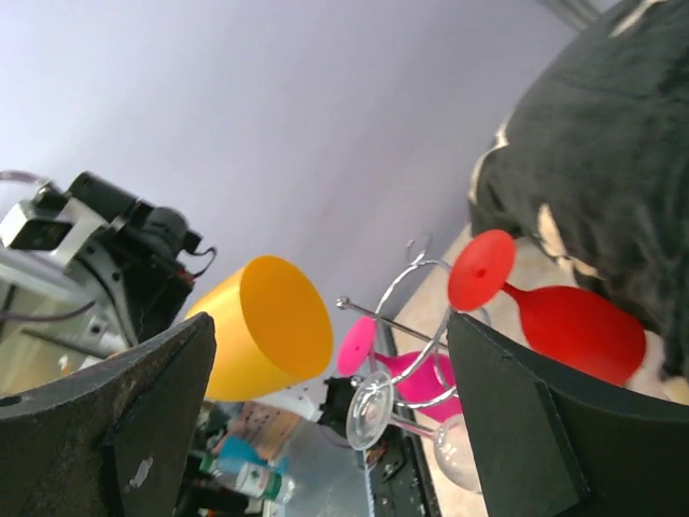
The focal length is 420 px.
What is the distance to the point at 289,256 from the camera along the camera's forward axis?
3.151 ft

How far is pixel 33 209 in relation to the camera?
1.165 feet

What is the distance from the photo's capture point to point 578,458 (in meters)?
0.07

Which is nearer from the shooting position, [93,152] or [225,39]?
[225,39]

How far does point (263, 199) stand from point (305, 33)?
1.073 feet

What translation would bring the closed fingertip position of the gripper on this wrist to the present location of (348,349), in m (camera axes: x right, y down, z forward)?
(0.009, 0.086, 0.363)

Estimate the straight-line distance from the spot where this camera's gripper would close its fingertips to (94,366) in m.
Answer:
0.08

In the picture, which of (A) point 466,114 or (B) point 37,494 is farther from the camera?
(A) point 466,114

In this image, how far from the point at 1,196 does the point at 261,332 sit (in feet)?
2.96

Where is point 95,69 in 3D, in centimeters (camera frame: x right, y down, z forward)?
(-44.9, -34.7, 75.2)

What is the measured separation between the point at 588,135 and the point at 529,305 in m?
0.16

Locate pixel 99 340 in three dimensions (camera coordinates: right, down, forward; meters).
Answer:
(-0.568, 0.183, 0.970)

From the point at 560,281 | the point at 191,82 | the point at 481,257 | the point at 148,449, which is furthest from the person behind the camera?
the point at 191,82

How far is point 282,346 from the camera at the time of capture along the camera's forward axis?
24.8 cm

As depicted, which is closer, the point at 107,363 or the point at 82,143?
the point at 107,363

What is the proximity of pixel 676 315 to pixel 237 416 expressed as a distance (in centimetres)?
110.2

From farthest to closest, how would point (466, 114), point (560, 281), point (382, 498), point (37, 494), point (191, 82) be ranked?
1. point (466, 114)
2. point (191, 82)
3. point (382, 498)
4. point (560, 281)
5. point (37, 494)

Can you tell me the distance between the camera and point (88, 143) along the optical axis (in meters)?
0.81

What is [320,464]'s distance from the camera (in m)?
0.97

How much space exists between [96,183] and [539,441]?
1.563 ft

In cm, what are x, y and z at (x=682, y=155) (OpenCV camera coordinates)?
(22.6, -7.1, 27.9)

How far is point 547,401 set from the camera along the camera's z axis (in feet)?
0.27

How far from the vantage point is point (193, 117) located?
803mm

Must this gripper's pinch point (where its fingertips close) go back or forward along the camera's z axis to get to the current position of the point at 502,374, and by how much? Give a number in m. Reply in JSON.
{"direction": "back", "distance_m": 0.047}

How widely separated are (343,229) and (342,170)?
0.441 ft

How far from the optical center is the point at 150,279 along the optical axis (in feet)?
1.29

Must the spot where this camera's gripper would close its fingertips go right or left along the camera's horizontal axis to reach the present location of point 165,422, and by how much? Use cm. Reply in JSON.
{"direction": "left", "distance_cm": 4.1}
